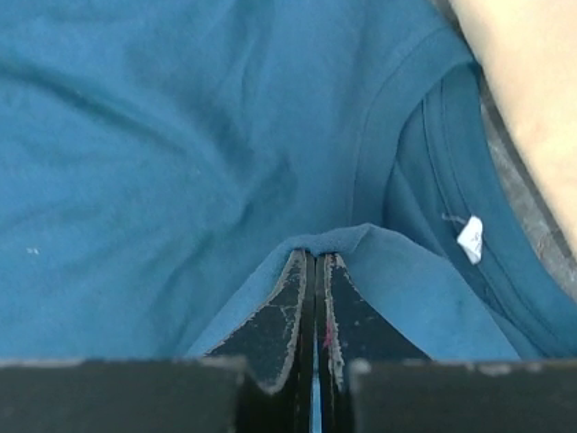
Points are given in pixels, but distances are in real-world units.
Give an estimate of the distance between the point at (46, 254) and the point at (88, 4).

The distance is about 5.3 in.

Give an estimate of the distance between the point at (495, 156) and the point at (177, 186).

The distance is about 6.2 in.

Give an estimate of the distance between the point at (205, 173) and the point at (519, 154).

The distance is about 6.0 in.

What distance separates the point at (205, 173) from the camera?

Roughly 10.8 in.

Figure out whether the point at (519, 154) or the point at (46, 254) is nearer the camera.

Closer: the point at (519, 154)

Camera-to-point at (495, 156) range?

Around 9.8 in.

